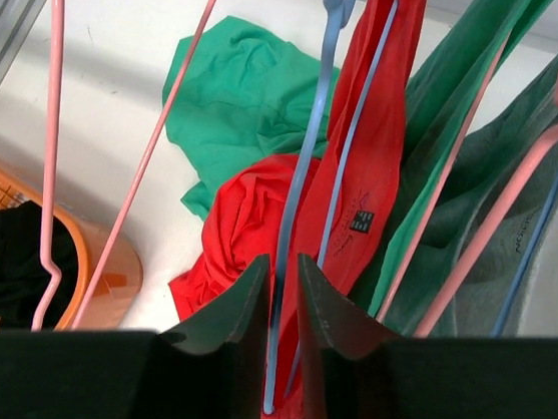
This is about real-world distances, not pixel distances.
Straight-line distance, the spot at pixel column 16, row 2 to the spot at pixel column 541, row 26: 776 mm.
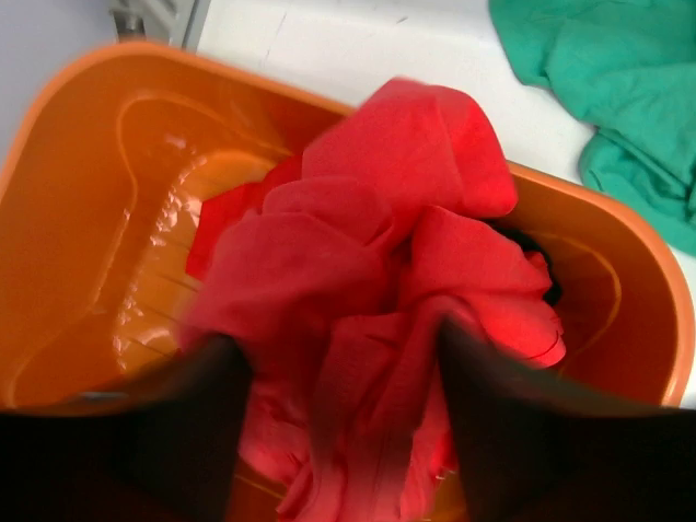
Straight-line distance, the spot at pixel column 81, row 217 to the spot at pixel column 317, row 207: 239 mm.
